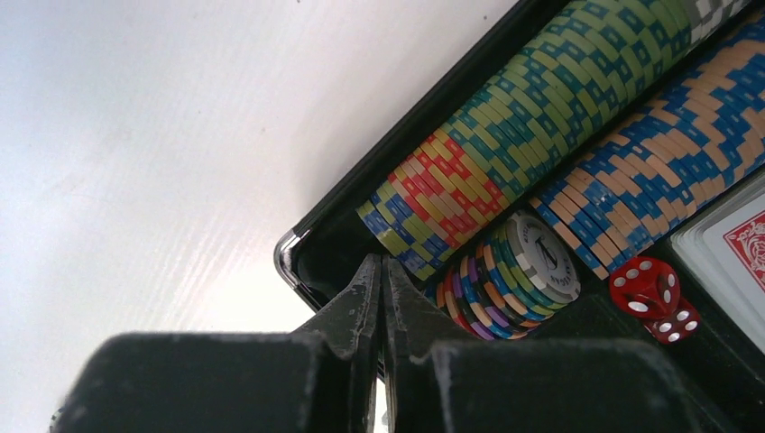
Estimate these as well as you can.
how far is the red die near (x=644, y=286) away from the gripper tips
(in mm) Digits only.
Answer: 98
